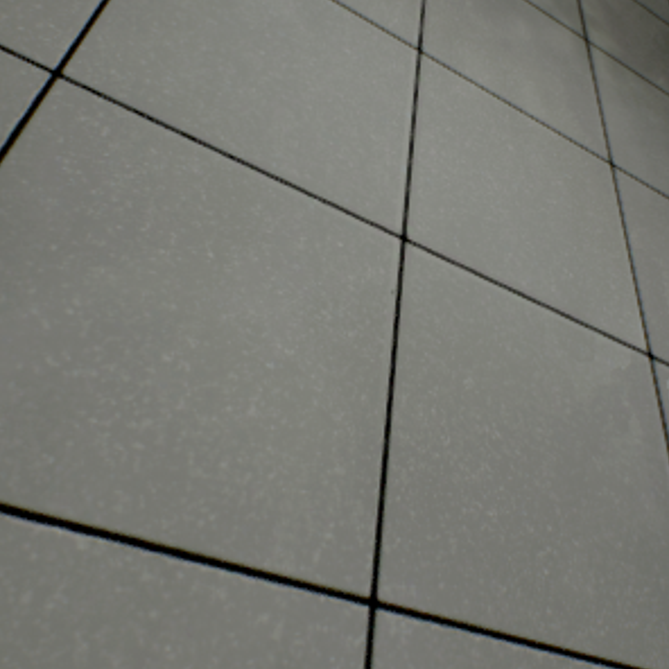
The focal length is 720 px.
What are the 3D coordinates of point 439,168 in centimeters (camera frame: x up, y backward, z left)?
(28, -118, -18)

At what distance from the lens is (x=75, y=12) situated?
0.95 meters

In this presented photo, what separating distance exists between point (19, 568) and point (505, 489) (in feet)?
1.77

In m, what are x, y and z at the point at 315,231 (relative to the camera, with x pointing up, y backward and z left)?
(0.14, -0.97, 0.02)

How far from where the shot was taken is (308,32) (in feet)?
3.88

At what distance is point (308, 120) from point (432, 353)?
15.8 inches

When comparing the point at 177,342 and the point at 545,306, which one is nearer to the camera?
the point at 177,342

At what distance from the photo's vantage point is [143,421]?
0.74m

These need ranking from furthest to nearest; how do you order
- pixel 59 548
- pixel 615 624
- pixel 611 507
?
1. pixel 611 507
2. pixel 615 624
3. pixel 59 548

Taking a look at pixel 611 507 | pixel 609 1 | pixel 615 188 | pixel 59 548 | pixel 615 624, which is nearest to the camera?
pixel 59 548

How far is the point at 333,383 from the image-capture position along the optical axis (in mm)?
867

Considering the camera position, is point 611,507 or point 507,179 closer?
point 611,507

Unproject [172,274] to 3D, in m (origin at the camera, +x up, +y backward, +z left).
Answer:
(0.07, -0.83, 0.18)

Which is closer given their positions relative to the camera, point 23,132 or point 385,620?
point 385,620

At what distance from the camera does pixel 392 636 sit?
76 cm

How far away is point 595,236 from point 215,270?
0.78 metres

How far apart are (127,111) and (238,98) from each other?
0.17 m

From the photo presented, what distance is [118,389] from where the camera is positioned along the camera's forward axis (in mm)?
743

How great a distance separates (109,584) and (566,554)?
54 centimetres

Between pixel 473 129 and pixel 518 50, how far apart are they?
404 millimetres

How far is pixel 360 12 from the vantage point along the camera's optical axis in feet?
4.25

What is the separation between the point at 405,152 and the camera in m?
1.15

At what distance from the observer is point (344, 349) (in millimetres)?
898
